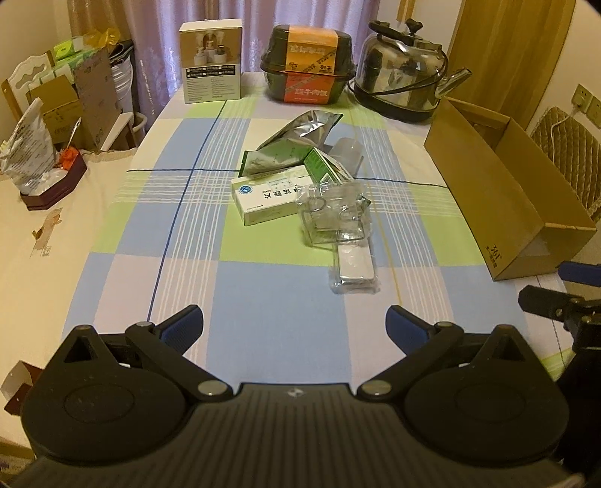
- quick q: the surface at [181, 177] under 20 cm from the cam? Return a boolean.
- False
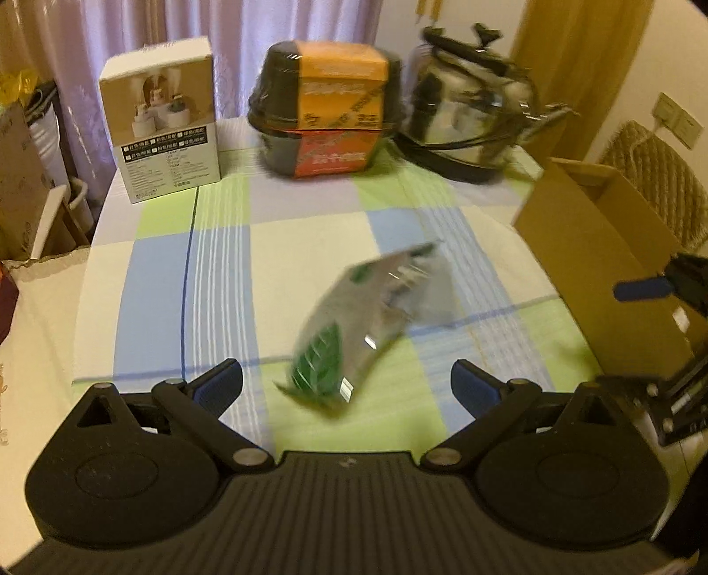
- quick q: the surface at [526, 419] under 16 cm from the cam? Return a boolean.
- True
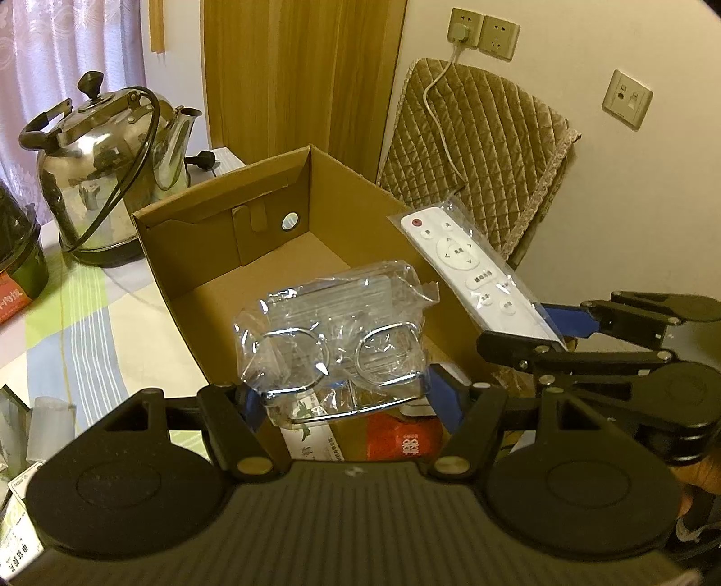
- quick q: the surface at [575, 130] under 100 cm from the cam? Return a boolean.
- True
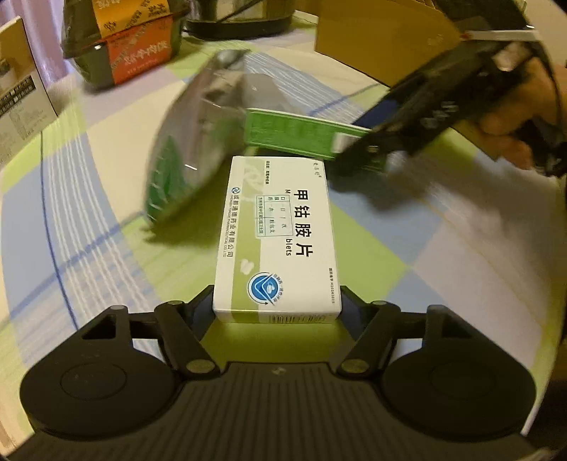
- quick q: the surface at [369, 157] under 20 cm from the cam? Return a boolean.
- True
